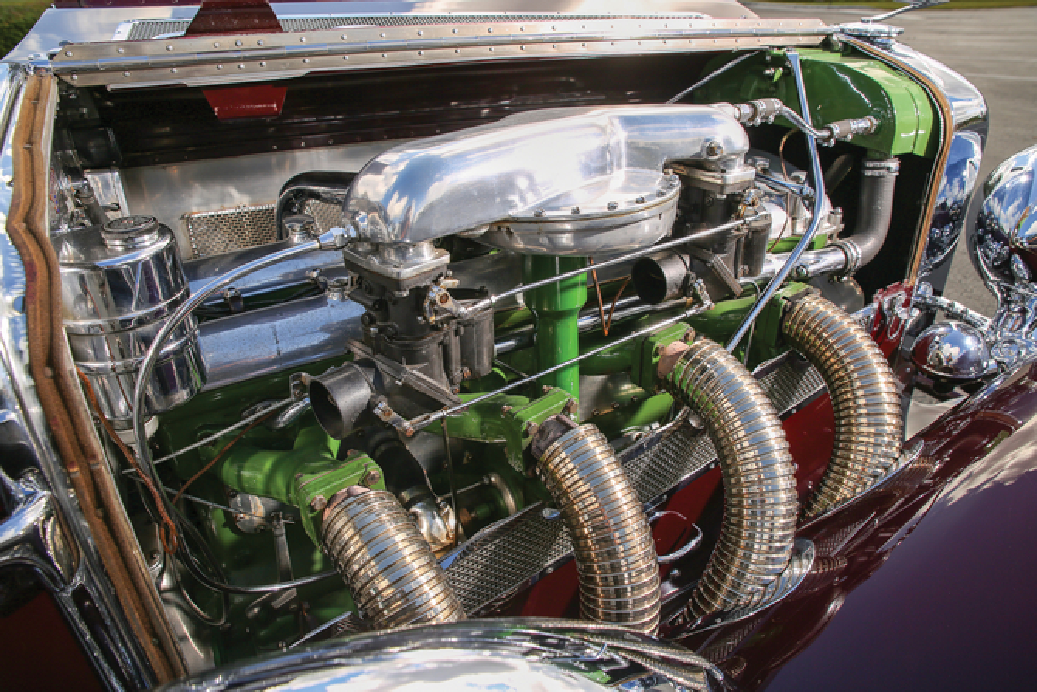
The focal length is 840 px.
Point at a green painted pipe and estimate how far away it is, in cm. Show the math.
Location: (556, 316)
Endpoints: (551, 257), (565, 390)
Size in pixels = √((565 - 551)² + (390 - 257)²) = 134 px
Actual size ≈ 18.1 cm
Distance = focal length × actual size / size in pixels = 840 × 18.1 / 134 = 113.5 cm
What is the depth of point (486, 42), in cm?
120.4
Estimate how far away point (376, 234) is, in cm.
90.9
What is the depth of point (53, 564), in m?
0.684
